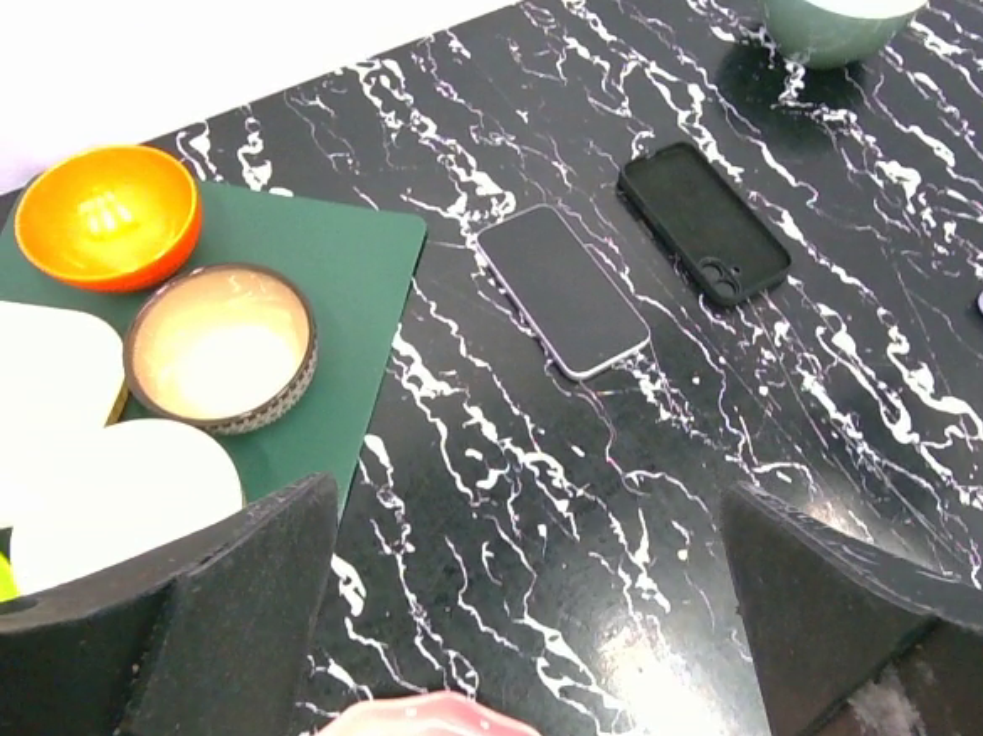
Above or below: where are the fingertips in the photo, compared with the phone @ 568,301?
below
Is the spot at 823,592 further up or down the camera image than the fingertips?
down
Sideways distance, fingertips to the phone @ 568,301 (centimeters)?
right: 2.1 cm
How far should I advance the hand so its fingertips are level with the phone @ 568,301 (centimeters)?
roughly 28.9 cm
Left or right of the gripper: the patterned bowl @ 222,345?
left
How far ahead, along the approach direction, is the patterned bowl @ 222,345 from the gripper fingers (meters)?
roughly 0.225 m
